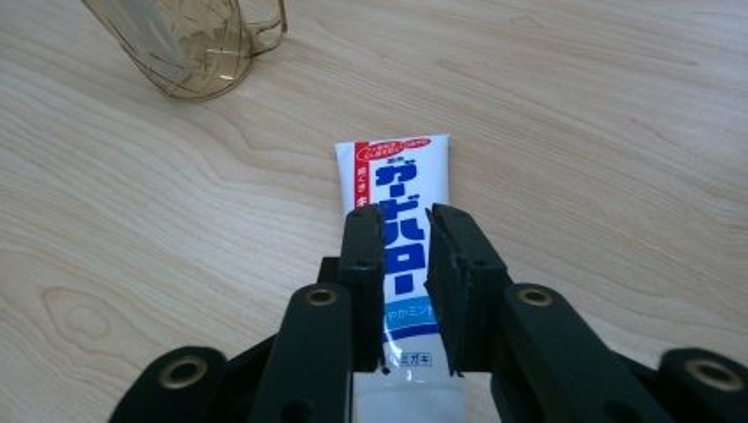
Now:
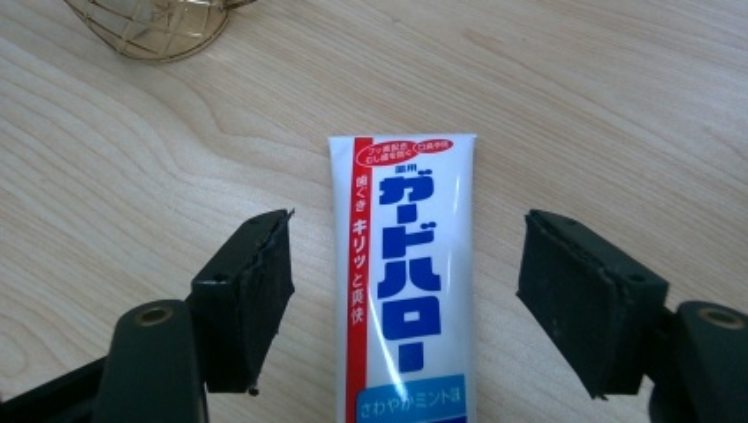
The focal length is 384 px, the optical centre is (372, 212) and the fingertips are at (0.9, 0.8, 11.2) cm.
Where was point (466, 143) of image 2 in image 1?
[442, 140]
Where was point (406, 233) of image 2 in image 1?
[397, 203]
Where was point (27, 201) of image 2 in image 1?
[101, 209]
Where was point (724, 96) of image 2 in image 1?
[646, 94]
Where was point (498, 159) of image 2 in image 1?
[469, 153]
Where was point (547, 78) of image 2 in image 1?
[505, 90]
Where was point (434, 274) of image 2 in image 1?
[419, 228]
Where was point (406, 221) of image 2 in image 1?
[397, 195]
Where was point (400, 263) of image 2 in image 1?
[393, 223]
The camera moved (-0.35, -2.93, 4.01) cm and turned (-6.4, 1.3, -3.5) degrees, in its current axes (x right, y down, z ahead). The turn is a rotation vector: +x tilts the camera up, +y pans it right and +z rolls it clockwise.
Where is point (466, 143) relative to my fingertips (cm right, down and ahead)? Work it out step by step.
Match in image 1: (442, 140)
Lens distortion: small
Without the rotation = (442, 140) rotated by (6.4, -1.3, 3.5) degrees = (440, 99)
Parallax in y = 99 - 143 = -44 px
Pixels from centre = 99 - 212 = -113 px
Depth = (focal length * move down - pixels from centre * move ahead) / parallax = (384 * (-2.93) - (-113) * 4.01) / (-44) = (-1125.12 - (-453.13)) / (-44) = -671.99 / (-44) = 15.3 cm
Right of the camera = (x - centre x) * depth / focal length = (466 - 372) * 15.3 / 384 = 3.7 cm
Down from the camera = (y - centre y) * depth / focal length = (143 - 212) * 15.3 / 384 = -2.7 cm
From the fingertips = (right, down, depth) - fingertips = (3.7, -2.7, 15.3) - (0.9, 0.8, 11.2) = (2.8, -3.5, 4.1) cm
Is that point where the fingertips would close? no
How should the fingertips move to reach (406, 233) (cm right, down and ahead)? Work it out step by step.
Match in image 1: (397, 203)
Lens distortion: small
Without the rotation = (397, 203) rotated by (6.4, -1.3, 3.5) degrees = (390, 161)
Parallax in y = 161 - 233 = -72 px
Pixels from centre = 161 - 212 = -51 px
Depth = (focal length * move down - pixels from centre * move ahead) / parallax = (384 * (-2.93) - (-51) * 4.01) / (-72) = (-1125.12 - (-204.51)) / (-72) = -920.61 / (-72) = 12.8 cm
Right of the camera = (x - centre x) * depth / focal length = (406 - 372) * 12.8 / 384 = 1.1 cm
Down from the camera = (y - centre y) * depth / focal length = (233 - 212) * 12.8 / 384 = 0.7 cm
From the fingertips = (right, down, depth) - fingertips = (1.1, 0.7, 12.8) - (0.9, 0.8, 11.2) = (0.2, -0.1, 1.6) cm
Is that point where the fingertips would close? no
